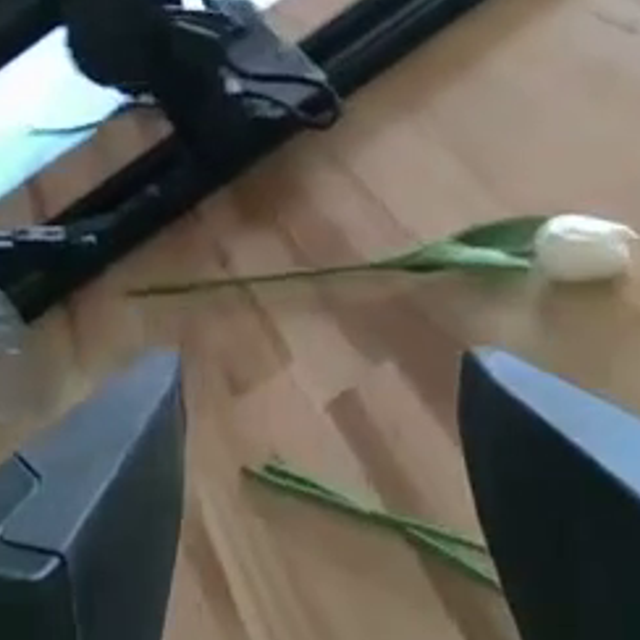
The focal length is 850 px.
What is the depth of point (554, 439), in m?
0.079
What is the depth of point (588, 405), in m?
0.086
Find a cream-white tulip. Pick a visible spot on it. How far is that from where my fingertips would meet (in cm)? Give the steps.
Where the fingertips would meet: pixel (344, 383), depth ≈ 10.9 cm
Cream-white tulip: pixel (578, 245), depth ≈ 42.9 cm
Forward = object depth − fingertip depth = 42.9 − 10.9 = 32.0 cm
Right of the fingertips ≈ 14.9 cm
Down from the fingertips ≈ -1.5 cm
Distance = √(forward² + right² + down²) = √(32.0² + 14.9² + (-1.5)²) = 35.3 cm
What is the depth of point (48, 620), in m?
0.053
